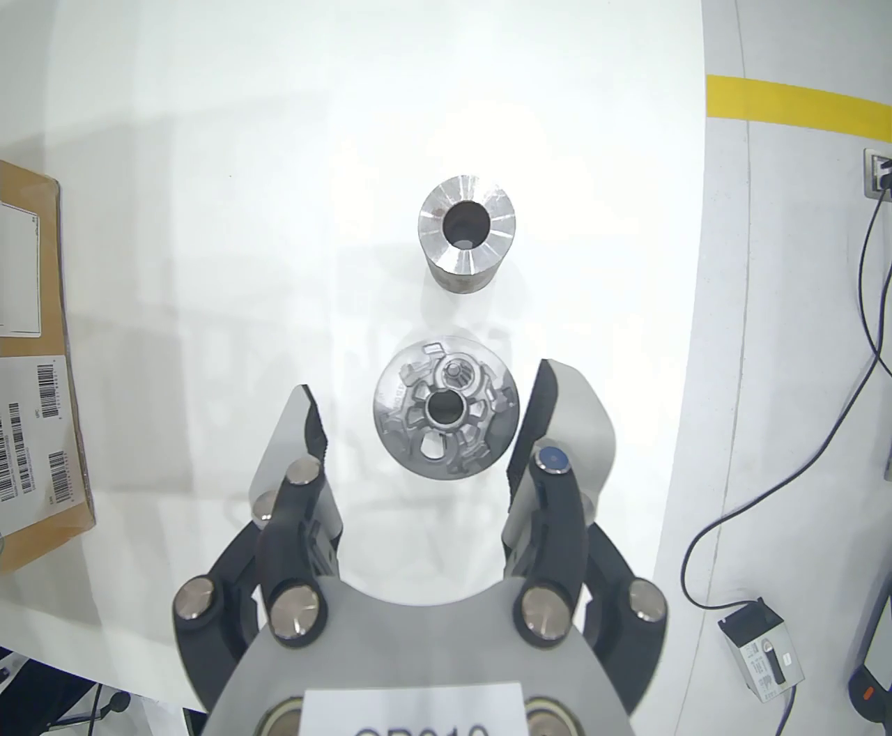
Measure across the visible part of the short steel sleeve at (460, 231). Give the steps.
Physical span ≈ 3.7 cm
Edge pixels: (420, 211), (506, 254)
Span in the image = √((506 − 420)² + (254 − 211)²) = 96 px
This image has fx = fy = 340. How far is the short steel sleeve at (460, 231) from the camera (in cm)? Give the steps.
Depth = focal length × physical span ÷ span in the image = 340 × 3.7 ÷ 96 = 13.1 cm
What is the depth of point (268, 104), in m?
0.177
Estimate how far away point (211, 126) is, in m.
0.181
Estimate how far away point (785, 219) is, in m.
0.649
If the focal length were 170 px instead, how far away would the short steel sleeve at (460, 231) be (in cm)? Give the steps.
Depth = focal length × physical span ÷ span in the image = 170 × 3.7 ÷ 96 = 6.6 cm
